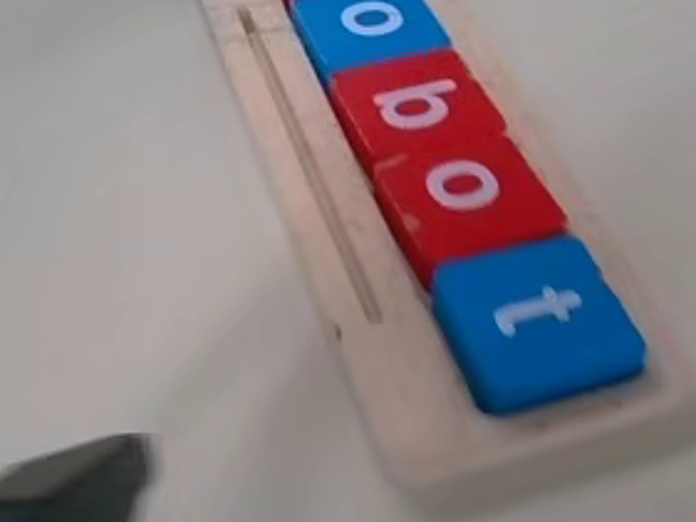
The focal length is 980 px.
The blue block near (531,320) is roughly 33mm across.
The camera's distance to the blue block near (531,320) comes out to 185mm.
